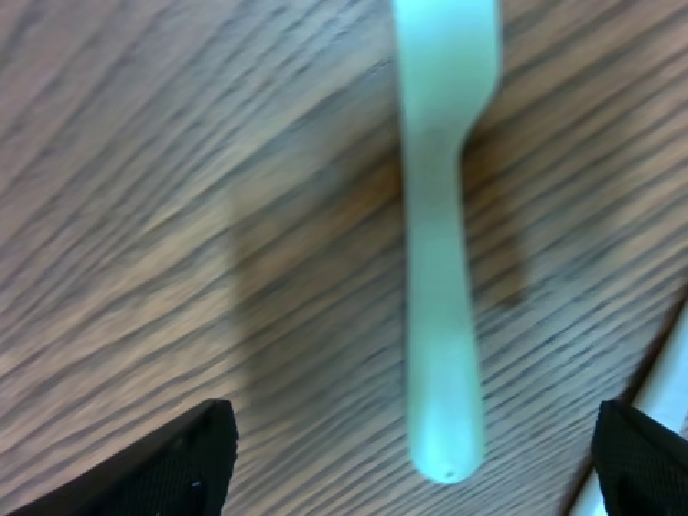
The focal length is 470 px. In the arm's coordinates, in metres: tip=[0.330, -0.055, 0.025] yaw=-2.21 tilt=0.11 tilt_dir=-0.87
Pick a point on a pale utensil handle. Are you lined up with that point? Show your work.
Pale utensil handle: at (445, 381)
Going straight down, the gripper lands at: (404, 344)
Error right in the image ~ 0.011 m
Error up in the image ~ -0.012 m
Image right, in the arm's axes = (cos(yaw), sin(yaw)) = (cos(-2.21), sin(-2.21)) = (-0.597, -0.803)
Image up, in the arm's axes = (-sin(yaw), cos(yaw)) = (0.803, -0.597)
Move = error right * image right + error up * image up = 0.011 * (-0.597, -0.803) + (-0.012) * (0.803, -0.597) = (-0.016, -0.002) m
New position = tip + move = (0.330, -0.055) + (-0.016, -0.002) = (0.314, -0.057) m
Distance to move = sqrt((-0.016)**2 + (-0.002)**2) = 0.016 m
Lined up (within 0.02 m)? 0.016 < 0.02, so yes
